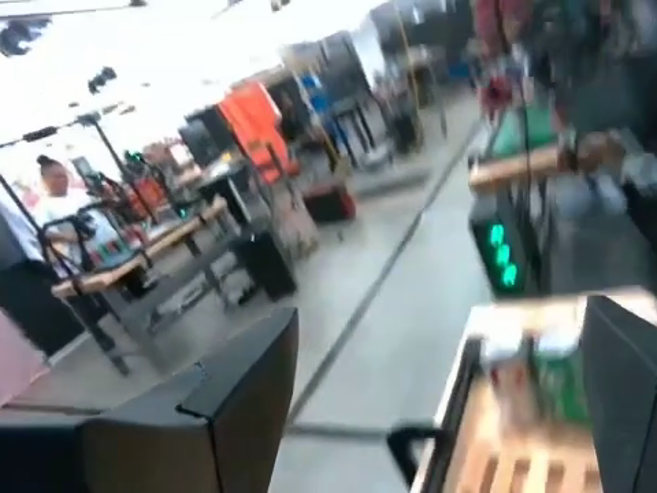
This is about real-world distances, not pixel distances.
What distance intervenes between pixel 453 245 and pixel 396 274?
46.4 cm

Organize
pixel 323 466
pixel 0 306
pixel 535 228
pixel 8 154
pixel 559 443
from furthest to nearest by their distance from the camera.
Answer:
pixel 0 306 > pixel 8 154 > pixel 535 228 > pixel 323 466 > pixel 559 443

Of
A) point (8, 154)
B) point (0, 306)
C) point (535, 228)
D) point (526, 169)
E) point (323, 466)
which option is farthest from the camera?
point (0, 306)

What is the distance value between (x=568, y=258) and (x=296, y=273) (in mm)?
2428

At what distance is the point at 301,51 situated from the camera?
546.4 cm

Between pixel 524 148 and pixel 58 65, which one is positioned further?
pixel 58 65

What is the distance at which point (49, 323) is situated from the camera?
13.979 ft

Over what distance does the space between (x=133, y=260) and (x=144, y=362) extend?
0.92 m

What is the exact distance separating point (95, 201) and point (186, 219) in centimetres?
75.4

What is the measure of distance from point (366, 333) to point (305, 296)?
0.93m

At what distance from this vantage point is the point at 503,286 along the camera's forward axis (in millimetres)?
2213

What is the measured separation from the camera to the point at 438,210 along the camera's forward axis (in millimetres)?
3865

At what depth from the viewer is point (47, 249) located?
354.0 centimetres

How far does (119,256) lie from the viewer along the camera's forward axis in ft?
10.88

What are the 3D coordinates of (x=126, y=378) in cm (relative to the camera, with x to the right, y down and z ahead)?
(-151.7, 99.8, 343.9)

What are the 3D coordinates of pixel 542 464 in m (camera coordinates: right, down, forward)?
(0.267, 0.273, 0.529)

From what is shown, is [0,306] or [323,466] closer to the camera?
[323,466]

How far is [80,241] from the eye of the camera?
11.290 feet

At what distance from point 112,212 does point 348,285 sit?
1.96 m

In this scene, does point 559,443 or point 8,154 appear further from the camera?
point 8,154

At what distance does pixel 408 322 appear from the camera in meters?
2.55

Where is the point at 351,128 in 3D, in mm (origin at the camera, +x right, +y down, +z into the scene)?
(306, -1560, 5853)

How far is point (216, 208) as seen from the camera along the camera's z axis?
3898 millimetres
